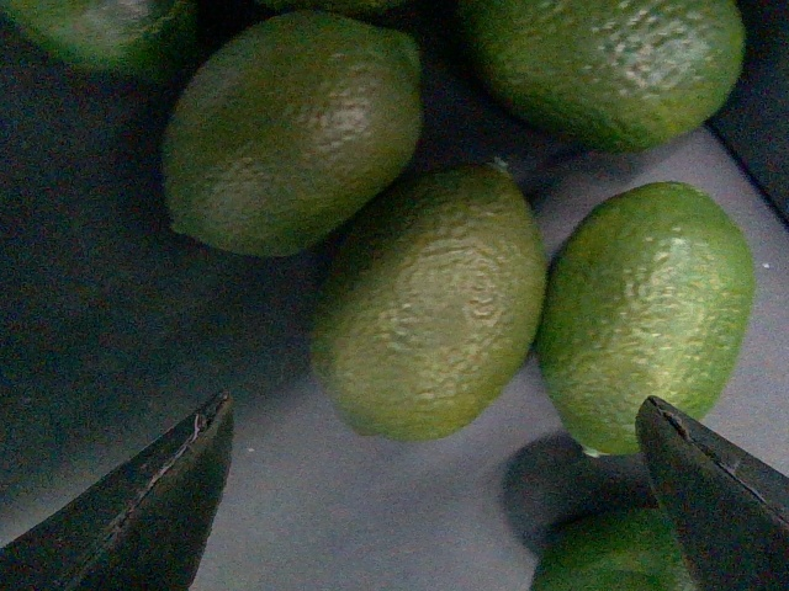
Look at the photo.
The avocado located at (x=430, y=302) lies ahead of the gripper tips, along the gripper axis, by 0.040 meters.
